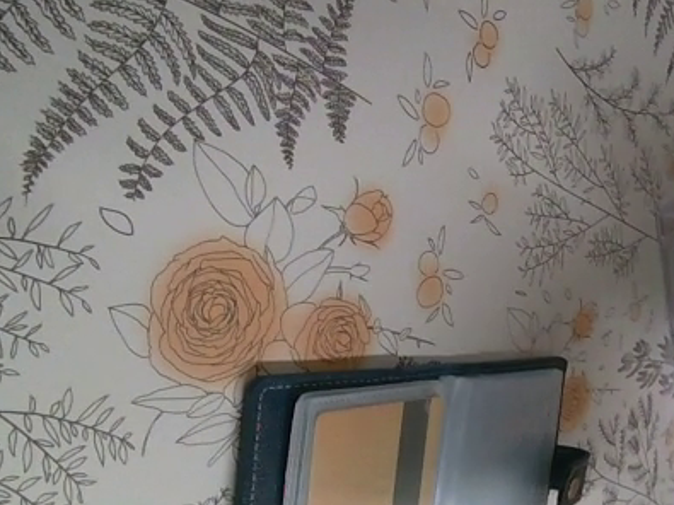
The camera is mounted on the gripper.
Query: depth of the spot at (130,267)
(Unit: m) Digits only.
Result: 0.167
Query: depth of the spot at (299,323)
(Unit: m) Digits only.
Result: 0.199
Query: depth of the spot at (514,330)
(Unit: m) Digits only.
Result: 0.262
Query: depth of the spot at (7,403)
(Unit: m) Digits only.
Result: 0.153
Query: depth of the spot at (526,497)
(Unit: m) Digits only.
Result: 0.265
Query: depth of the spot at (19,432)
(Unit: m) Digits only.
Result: 0.155
